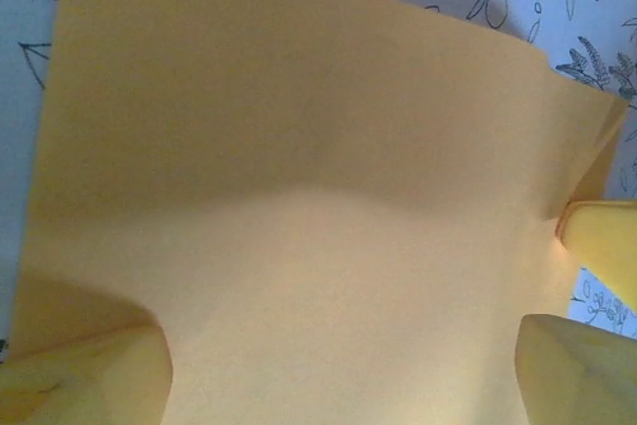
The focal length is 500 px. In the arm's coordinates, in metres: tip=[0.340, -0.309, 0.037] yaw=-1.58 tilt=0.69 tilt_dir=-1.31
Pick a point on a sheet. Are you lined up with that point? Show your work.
Sheet: at (300, 174)
Going straight down, the gripper lands at: (283, 300)
Offset right in the picture ≈ 0.005 m
Offset up in the picture ≈ 0.028 m
Picture right, in the arm's axes = (cos(yaw), sin(yaw)) = (cos(-1.58), sin(-1.58)) = (-0.009, -1.000)
Picture up, in the arm's axes = (-sin(yaw), cos(yaw)) = (1.000, -0.009)
Move = offset right × picture right + offset up × picture up = 0.005 × (-0.009, -1.000) + 0.028 × (1.000, -0.009) = (0.028, -0.005) m
New position = tip + move = (0.340, -0.309) + (0.028, -0.005) = (0.368, -0.314) m
Length of the move = √(0.028² + (-0.005)²) = 0.028 m
Lined up (within 0.02 m)? 0.028 ≥ 0.02, so no
